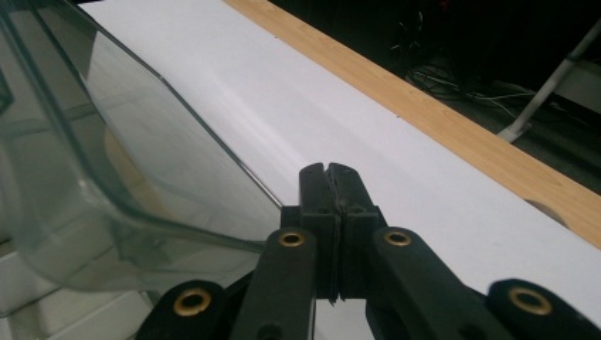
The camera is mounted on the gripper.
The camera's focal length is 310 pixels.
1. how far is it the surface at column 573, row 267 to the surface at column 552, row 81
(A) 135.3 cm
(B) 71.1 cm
(A)
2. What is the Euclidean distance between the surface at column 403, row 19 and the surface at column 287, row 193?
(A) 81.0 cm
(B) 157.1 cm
(B)
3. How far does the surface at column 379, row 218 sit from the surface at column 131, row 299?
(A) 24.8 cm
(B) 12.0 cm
(B)
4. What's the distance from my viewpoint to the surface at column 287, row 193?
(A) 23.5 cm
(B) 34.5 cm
(A)
